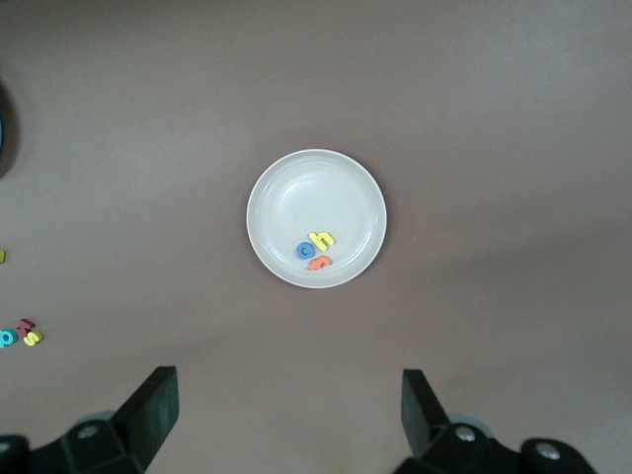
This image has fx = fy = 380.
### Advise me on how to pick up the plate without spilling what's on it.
Grip the rim and keep it level

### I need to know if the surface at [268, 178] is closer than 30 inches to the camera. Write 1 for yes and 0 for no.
1

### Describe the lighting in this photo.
The lighting is soft and somewhat dim, with faint shadows on the surface.

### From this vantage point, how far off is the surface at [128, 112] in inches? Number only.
21.6

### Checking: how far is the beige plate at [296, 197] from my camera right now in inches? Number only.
21.9

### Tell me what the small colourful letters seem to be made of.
Foam or plastic

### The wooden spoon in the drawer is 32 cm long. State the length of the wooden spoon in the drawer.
The wooden spoon in the drawer is 32 cm long.

